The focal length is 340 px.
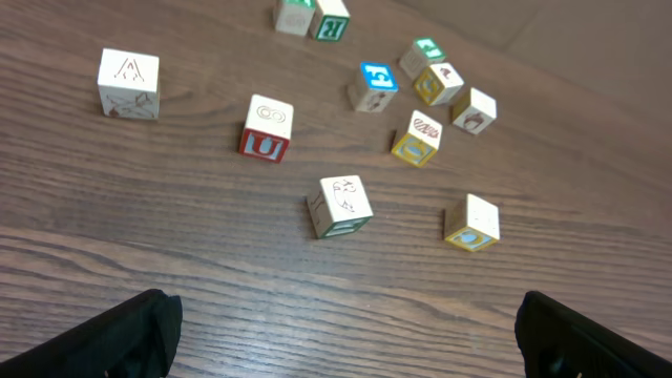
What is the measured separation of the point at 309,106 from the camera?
28.5cm

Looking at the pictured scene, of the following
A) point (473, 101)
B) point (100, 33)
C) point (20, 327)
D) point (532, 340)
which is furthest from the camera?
point (473, 101)

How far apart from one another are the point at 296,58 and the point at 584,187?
354 mm

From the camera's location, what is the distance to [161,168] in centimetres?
21.0

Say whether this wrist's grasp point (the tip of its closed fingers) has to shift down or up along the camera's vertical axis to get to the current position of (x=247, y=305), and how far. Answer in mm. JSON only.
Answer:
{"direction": "down", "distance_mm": 31}

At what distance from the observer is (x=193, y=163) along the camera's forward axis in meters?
0.220

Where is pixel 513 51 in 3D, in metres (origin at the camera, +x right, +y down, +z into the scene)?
(0.257, -0.201, 0.493)

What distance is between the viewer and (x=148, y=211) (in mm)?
195

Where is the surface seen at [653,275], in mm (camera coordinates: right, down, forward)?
(335, 91, 358)

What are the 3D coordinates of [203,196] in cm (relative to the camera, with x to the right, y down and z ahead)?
(-8.4, 0.4, 21.2)

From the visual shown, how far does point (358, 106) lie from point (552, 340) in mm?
252

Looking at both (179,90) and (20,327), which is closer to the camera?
(20,327)

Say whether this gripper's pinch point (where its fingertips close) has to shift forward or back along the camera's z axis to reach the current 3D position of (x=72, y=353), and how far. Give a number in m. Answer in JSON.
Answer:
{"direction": "back", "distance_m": 0.030}

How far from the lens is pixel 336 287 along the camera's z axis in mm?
217

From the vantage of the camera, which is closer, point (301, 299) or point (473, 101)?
point (301, 299)

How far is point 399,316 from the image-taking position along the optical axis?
22.3 centimetres

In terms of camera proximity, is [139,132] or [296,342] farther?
[139,132]

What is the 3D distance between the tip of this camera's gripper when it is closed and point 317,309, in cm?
11.7

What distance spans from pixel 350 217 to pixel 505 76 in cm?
36.6

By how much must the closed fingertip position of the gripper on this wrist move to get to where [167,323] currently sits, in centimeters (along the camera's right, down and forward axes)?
(-4.7, 0.4, 0.1)

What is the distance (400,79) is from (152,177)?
0.256 metres

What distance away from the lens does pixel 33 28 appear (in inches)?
8.77

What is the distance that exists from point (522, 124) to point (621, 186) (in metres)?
0.158

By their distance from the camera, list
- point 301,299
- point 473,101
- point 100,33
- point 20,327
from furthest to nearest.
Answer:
point 473,101 → point 100,33 → point 301,299 → point 20,327

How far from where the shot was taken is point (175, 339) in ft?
0.336

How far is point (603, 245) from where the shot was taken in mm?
351

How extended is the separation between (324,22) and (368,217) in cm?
20.0
